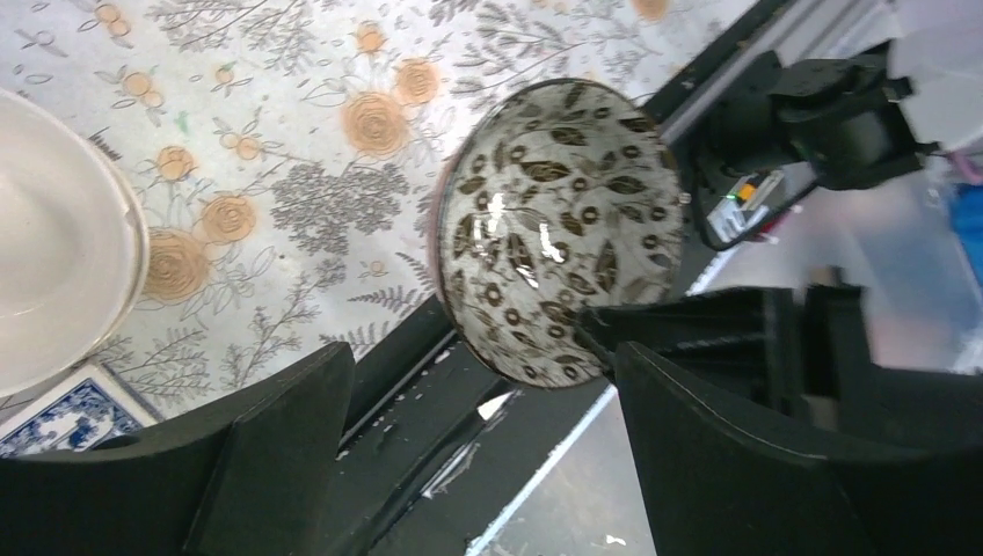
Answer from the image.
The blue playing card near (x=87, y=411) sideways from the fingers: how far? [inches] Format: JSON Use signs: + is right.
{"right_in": -7.9}
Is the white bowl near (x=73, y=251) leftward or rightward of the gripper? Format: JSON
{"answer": "left"}
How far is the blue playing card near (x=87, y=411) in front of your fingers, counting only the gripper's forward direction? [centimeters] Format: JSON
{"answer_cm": 2.7}
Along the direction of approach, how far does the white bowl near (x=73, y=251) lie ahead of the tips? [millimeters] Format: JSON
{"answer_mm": 95}
